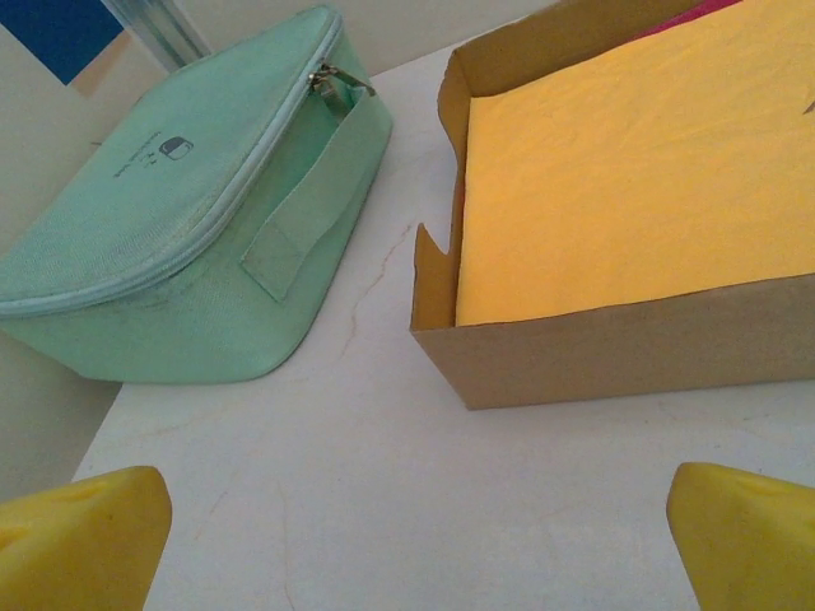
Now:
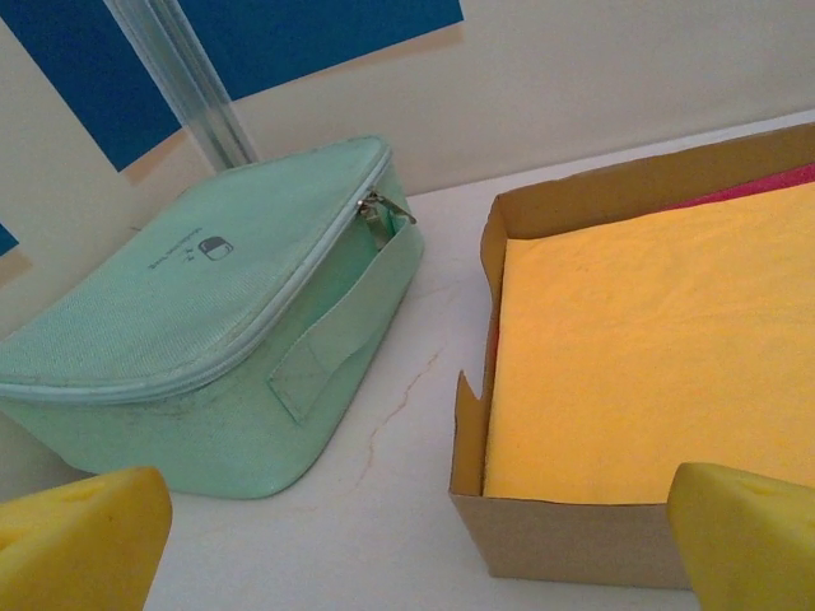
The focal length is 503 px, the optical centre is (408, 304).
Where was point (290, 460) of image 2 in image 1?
[278, 338]
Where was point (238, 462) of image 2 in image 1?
[228, 345]
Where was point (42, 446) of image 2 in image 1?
[52, 363]
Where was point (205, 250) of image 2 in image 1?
[166, 151]
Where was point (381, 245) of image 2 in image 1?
[340, 119]
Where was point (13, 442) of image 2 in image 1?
[23, 362]
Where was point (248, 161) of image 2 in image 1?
[201, 56]
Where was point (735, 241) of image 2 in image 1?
[702, 61]
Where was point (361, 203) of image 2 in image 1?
[312, 76]
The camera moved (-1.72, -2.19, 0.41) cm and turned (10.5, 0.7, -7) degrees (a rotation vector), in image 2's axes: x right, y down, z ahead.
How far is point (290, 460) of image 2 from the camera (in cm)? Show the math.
Same point in image 1: (278, 338)
Lens distortion: small
Without the rotation = (278, 338) rotated by (-10.5, -0.7, 7) degrees = (259, 416)
Parallax in y = 416 - 460 = -44 px
Pixels from centre = 416 - 304 = 112 px
Depth = (focal length * move down - pixels from centre * move ahead) / parallax = (503 * (-2.19) - 112 * 0.41) / (-44) = (-1101.57 - 45.92) / (-44) = -1147.49 / (-44) = 26.1 cm
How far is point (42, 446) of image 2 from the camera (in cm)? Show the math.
Same point in image 1: (52, 363)
Lens distortion: small
Without the rotation = (52, 363) rotated by (-10.5, -0.7, 7) degrees = (21, 413)
Parallax in y = 413 - 446 = -33 px
Pixels from centre = 413 - 304 = 109 px
Depth = (focal length * move down - pixels from centre * move ahead) / parallax = (503 * (-2.19) - 109 * 0.41) / (-33) = (-1101.57 - 44.69) / (-33) = -1146.26 / (-33) = 34.7 cm
